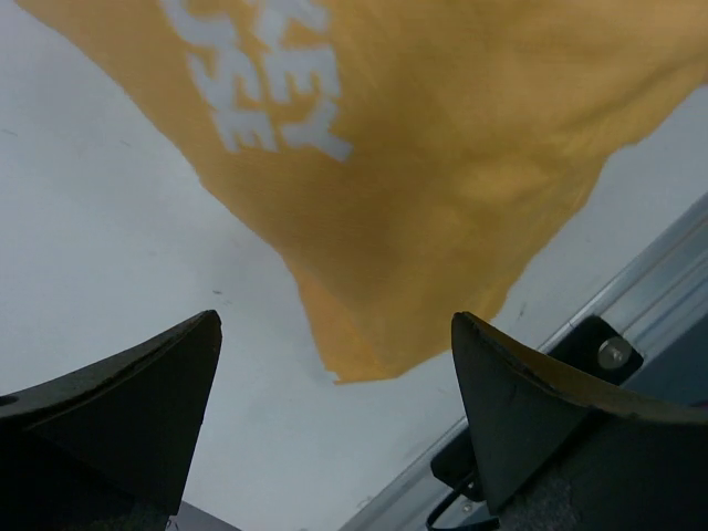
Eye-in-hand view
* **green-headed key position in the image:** Can't see any green-headed key
